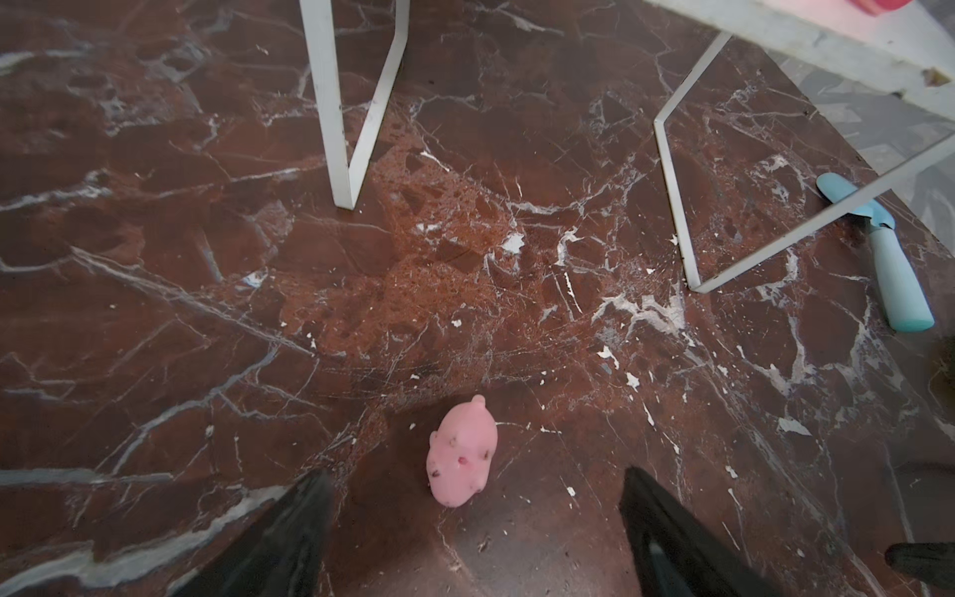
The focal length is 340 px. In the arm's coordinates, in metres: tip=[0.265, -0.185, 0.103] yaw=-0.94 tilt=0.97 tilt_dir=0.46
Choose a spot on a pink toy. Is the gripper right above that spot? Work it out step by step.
Pink toy: at (465, 436)
Spot straight below the gripper: (433, 489)
Offset right in the image ≈ 0.011 m
Offset up in the image ≈ 0.020 m
Image right, in the arm's axes = (cos(yaw), sin(yaw)) = (cos(-0.94), sin(-0.94)) = (0.590, -0.808)
Image up, in the arm's axes = (-sin(yaw), cos(yaw)) = (0.808, 0.590)
Move = offset right × image right + offset up × image up = 0.011 × (0.590, -0.808) + 0.020 × (0.808, 0.590) = (0.023, 0.003) m
New position = tip + move = (0.265, -0.185) + (0.023, 0.003) = (0.288, -0.182) m
Length of the move = √(0.023² + 0.003²) = 0.023 m
Lined up (within 0.02 m)? 0.023 ≥ 0.02, so no
